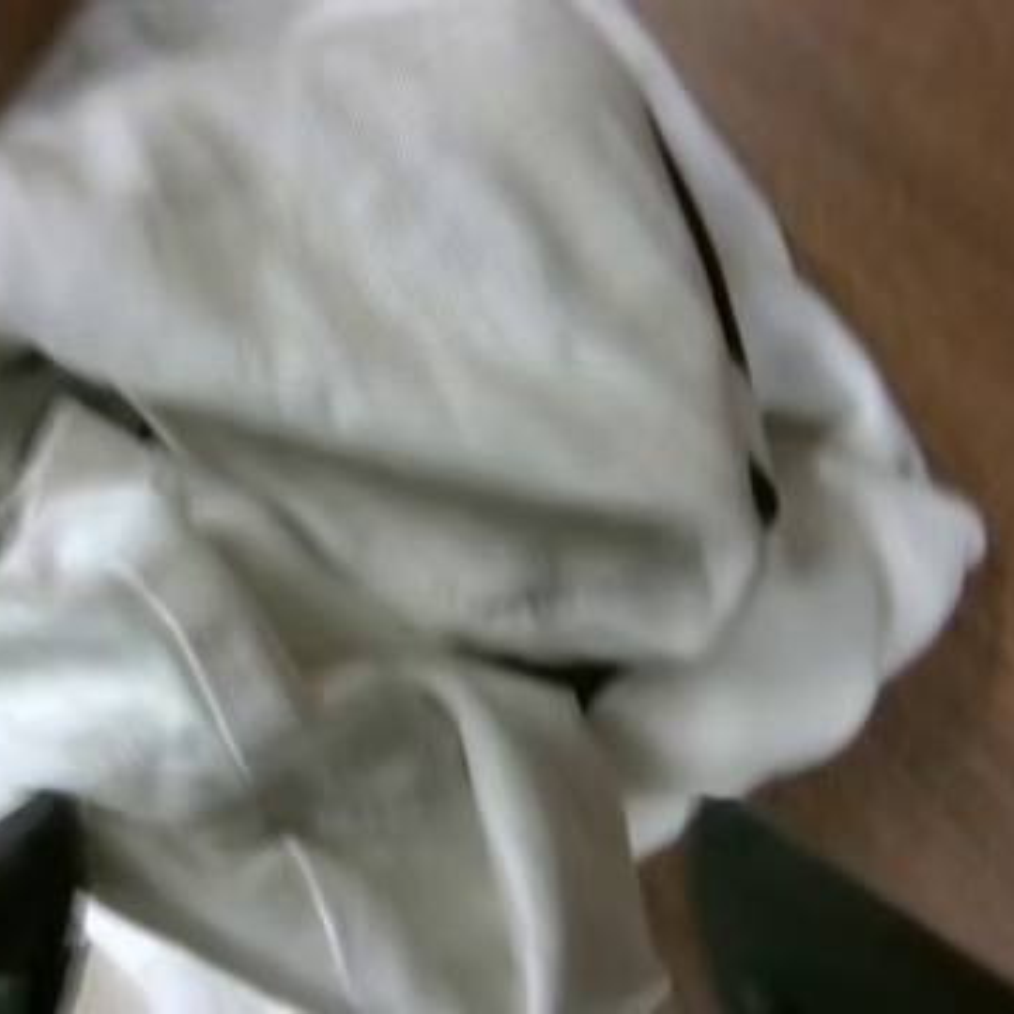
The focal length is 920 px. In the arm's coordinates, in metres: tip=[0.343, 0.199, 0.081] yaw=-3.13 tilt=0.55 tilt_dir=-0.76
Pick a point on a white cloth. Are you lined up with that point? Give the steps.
White cloth: pixel (122, 561)
Spot straight below the gripper: (466, 781)
Error right in the image ≈ -0.038 m
Error up in the image ≈ 0.026 m
Image right, in the arm's axes = (cos(yaw), sin(yaw)) = (cos(-3.13), sin(-3.13)) = (-1.000, -0.012)
Image up, in the arm's axes = (-sin(yaw), cos(yaw)) = (0.012, -1.000)
Move = error right × image right + error up × image up = -0.038 × (-1.000, -0.012) + 0.026 × (0.012, -1.000) = (0.038, -0.026) m
Goal = tip + move = (0.343, 0.199) + (0.038, -0.026) = (0.381, 0.173) m
Length of the move = √(0.038² + (-0.026)²) = 0.046 m
Lined up (within 0.02 m)? 0.046 ≥ 0.02, so no
